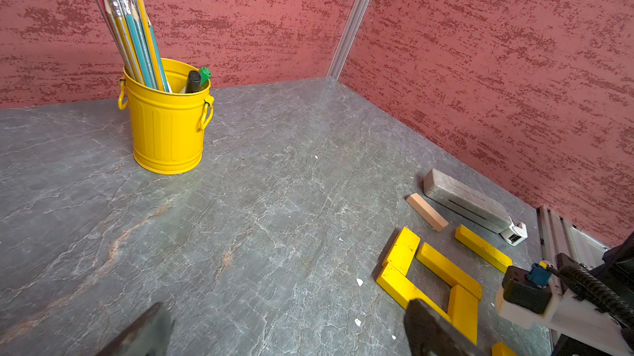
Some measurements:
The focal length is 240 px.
gap fingertips the bucket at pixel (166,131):
27.1 cm
sideways move to the tan plank:
right by 26.1 cm
